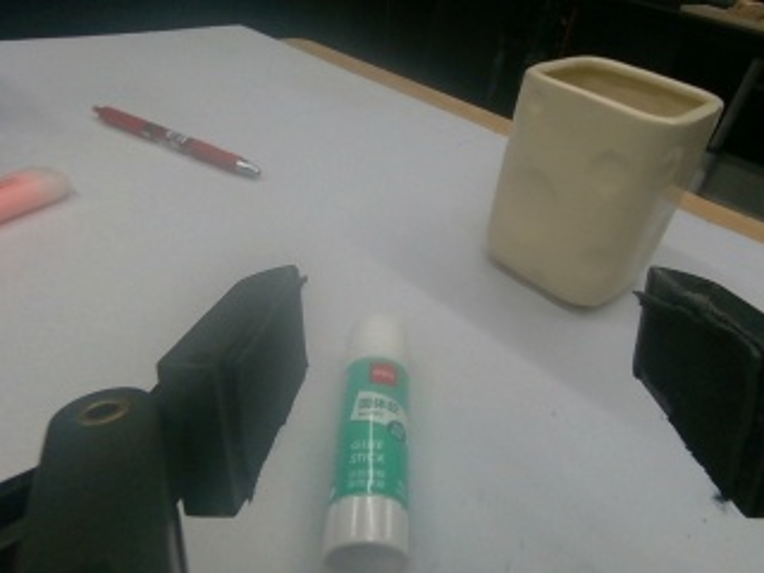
i need the depth for the pen holder at [614, 125]
(in cm) Number only.

22.4

Looking at the picture, what's the actual width of the pen holder at [614, 125]? (in cm) Number only.

9.0

What's the camera's distance to the glue stick at [368, 512]? (in cm) Number only.

14.9

What's the real length of the pen holder at [614, 125], longest dimension? (in cm) Number only.

13.3

distance from camera to the red pen at [118, 118]? (in cm) Number only.

37.0

